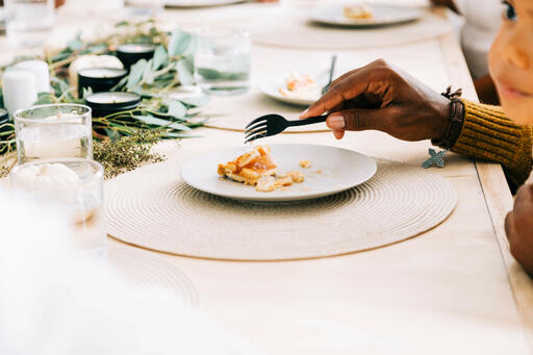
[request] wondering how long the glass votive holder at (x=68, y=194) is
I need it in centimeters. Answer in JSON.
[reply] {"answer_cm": 9.1}
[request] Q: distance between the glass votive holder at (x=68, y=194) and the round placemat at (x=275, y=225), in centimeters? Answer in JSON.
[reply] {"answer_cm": 23.4}
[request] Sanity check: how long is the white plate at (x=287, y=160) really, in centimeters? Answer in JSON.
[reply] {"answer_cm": 21.7}
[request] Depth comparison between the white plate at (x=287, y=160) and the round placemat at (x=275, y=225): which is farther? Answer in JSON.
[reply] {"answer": "white plate"}
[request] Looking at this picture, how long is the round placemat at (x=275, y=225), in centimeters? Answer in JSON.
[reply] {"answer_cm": 35.5}
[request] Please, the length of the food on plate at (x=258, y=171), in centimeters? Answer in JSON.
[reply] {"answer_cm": 9.4}
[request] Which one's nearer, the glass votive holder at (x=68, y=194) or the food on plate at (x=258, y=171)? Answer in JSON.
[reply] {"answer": "glass votive holder"}
